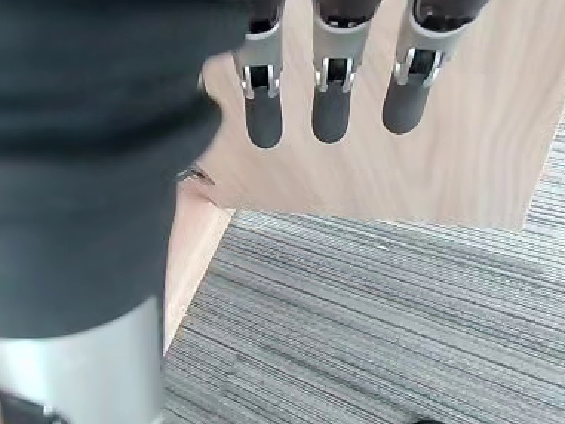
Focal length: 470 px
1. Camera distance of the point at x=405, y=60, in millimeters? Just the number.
155
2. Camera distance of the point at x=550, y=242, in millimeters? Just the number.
616
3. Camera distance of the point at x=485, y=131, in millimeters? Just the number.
434
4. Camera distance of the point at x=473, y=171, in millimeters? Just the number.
517
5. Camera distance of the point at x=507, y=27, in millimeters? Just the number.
328
